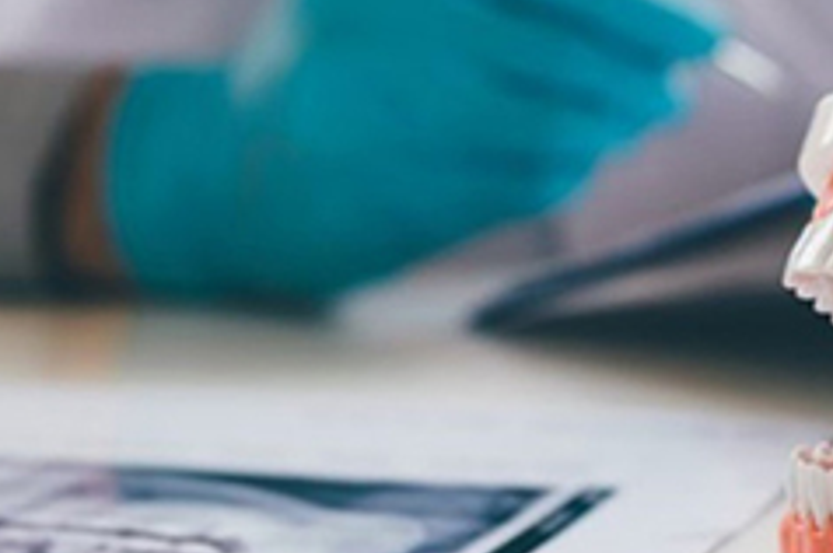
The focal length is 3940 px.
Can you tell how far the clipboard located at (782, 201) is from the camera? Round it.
~74 cm
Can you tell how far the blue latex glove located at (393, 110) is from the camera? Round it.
~91 cm
